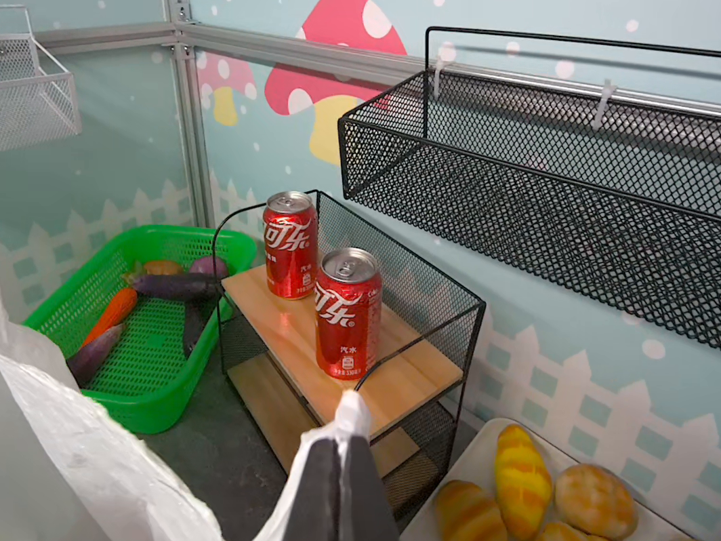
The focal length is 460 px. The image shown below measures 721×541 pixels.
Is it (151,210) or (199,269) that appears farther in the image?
(151,210)

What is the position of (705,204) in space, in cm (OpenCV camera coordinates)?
(28.7, -5.4, 38.9)

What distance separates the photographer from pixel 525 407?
2.071 feet

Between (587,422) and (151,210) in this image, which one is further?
(151,210)

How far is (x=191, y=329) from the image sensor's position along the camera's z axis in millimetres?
714

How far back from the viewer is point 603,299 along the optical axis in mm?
331

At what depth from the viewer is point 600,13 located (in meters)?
0.40

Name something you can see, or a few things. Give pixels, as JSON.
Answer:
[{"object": "green basket", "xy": [139, 410]}]

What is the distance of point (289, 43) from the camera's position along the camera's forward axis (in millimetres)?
599

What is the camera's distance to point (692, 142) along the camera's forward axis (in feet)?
1.22

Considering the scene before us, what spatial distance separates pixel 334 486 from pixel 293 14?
0.67 m

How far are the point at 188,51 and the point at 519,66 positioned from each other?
0.60 metres

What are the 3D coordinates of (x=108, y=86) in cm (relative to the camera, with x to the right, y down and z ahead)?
(-43.3, -29.6, 72.8)

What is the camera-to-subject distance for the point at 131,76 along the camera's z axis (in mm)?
750

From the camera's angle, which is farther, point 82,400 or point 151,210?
point 151,210

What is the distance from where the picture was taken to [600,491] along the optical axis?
1.744 feet

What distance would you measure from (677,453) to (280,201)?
1.650ft

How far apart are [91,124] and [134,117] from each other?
74 millimetres
